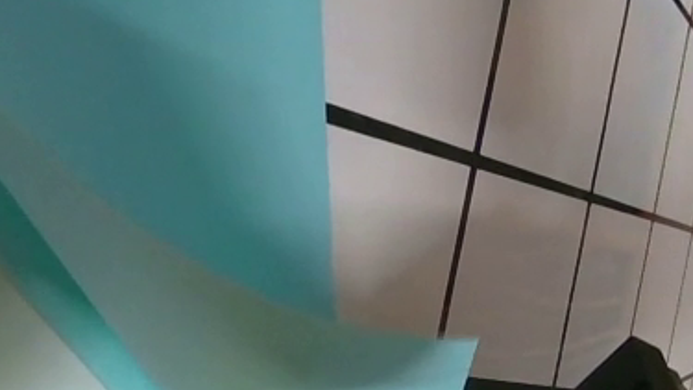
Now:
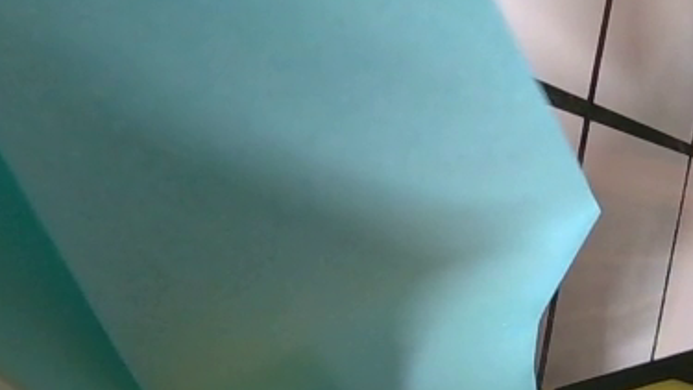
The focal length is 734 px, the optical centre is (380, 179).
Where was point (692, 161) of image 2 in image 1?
[591, 207]
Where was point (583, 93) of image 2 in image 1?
[468, 146]
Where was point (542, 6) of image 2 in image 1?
[424, 76]
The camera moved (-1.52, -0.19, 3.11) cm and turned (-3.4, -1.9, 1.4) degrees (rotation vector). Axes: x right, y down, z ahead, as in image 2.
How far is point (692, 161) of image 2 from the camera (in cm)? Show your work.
Match in image 1: (591, 207)
Lens distortion: small
With the camera's turn undone = (591, 207) rotated by (3.4, 1.9, -1.4) degrees = (618, 158)
Shift in x = 618 - 692 = -74 px
Pixels from centre = 618 - 380 = 238 px
Depth = (focal length * move right - pixels from centre * move ahead) / shift = (734 * (-1.52) - 238 * 3.11) / (-74) = (-1115.68 - 740.18) / (-74) = -1855.86 / (-74) = 25.1 cm
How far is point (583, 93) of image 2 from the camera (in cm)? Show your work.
Match in image 1: (468, 146)
Lens distortion: small
With the camera's turn undone = (468, 146) rotated by (3.4, 1.9, -1.4) degrees = (492, 99)
Shift in x = 492 - 583 = -91 px
Pixels from centre = 492 - 380 = 112 px
Depth = (focal length * move right - pixels from centre * move ahead) / shift = (734 * (-1.52) - 112 * 3.11) / (-91) = (-1115.68 - 348.32) / (-91) = -1464 / (-91) = 16.1 cm
